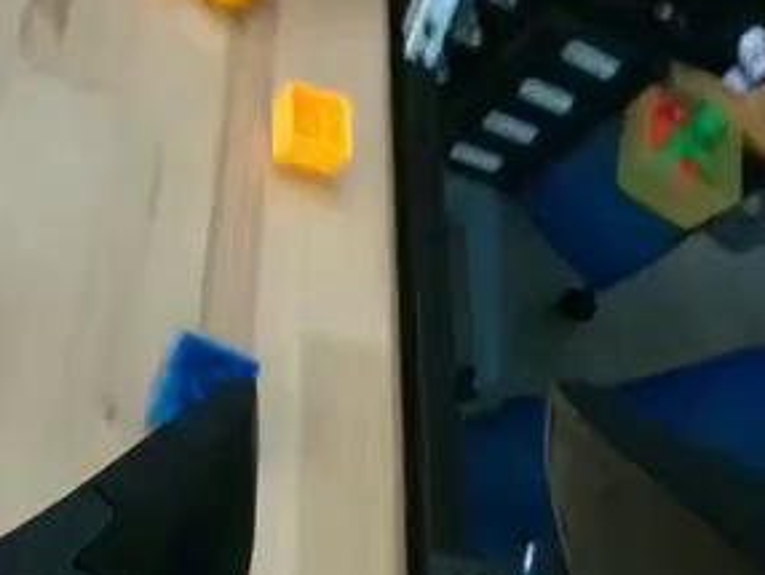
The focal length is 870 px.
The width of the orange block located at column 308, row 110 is 4 cm.
